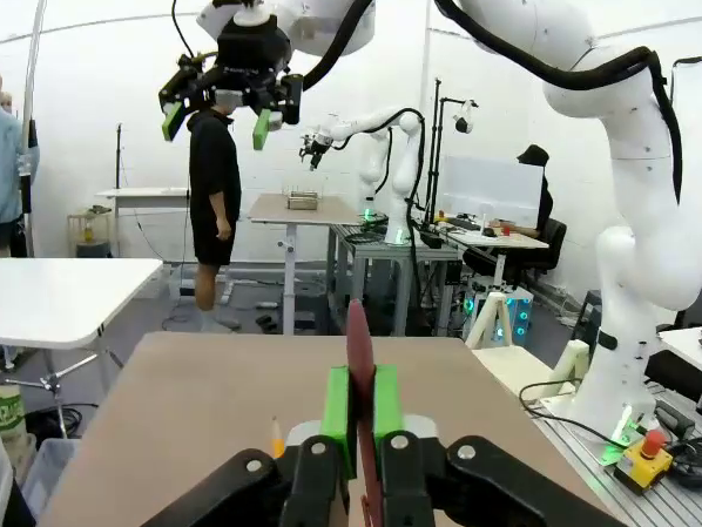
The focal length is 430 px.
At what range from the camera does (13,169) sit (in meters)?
1.826

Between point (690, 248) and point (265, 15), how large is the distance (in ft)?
2.307

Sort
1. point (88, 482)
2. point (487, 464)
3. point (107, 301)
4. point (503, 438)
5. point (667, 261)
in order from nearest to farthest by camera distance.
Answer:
point (487, 464)
point (88, 482)
point (503, 438)
point (667, 261)
point (107, 301)

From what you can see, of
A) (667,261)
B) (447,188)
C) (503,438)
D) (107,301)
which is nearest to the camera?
(503,438)

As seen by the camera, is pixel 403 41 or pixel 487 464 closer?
pixel 487 464

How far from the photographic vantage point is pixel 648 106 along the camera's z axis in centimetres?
48.6

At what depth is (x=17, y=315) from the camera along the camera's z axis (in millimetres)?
699

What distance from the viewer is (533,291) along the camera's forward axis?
4.013 metres

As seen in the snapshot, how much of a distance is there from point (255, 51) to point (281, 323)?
2692 mm

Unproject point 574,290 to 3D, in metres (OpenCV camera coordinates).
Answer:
(2.044, 0.234, 3.528)

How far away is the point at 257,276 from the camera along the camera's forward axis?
13.367 ft

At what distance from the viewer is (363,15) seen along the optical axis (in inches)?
18.67

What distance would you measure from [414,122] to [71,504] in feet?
7.180

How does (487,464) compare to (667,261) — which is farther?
(667,261)

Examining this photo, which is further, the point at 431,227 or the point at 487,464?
the point at 431,227

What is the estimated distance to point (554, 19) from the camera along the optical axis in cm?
46.6

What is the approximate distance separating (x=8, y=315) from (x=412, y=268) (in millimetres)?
2002

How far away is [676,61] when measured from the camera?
222.4cm

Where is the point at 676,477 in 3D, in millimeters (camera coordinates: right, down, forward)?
(591, 383, 538)

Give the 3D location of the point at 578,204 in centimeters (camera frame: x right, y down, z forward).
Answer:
(205.3, -54.9, 346.8)

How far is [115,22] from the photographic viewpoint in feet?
10.803

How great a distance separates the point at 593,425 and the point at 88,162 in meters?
4.406

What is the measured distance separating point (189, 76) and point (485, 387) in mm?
597
